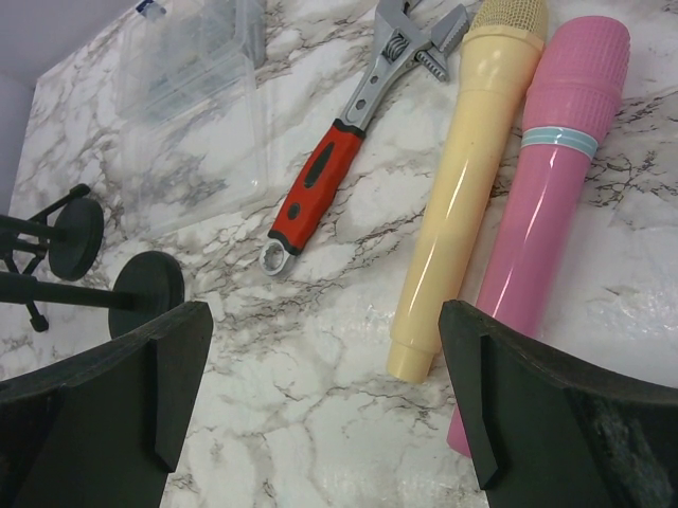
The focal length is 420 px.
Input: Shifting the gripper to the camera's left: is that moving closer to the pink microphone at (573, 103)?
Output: no
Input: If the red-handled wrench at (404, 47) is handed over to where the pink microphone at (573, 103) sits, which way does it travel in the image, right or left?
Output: right
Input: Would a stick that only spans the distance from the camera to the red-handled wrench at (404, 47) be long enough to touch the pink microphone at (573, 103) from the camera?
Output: yes
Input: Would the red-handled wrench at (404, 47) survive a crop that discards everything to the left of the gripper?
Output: yes
